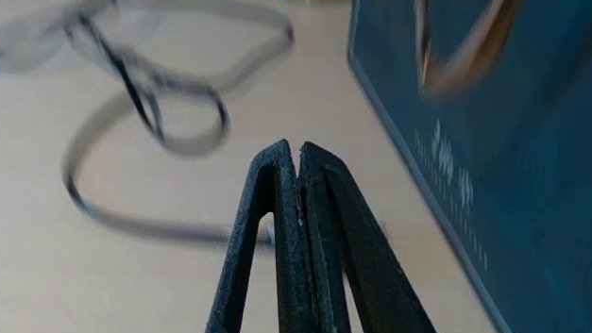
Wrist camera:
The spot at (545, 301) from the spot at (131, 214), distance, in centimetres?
Straight line: 21.2 centimetres.
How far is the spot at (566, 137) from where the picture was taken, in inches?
The camera is 8.7 inches from the spot at (566, 137).
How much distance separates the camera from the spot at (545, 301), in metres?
The depth is 0.251 metres.
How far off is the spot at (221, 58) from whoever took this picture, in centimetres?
The spot at (221, 58) sits about 45.7 centimetres away.
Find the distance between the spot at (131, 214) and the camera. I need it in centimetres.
33.7 centimetres.
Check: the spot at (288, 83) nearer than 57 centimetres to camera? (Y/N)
Y
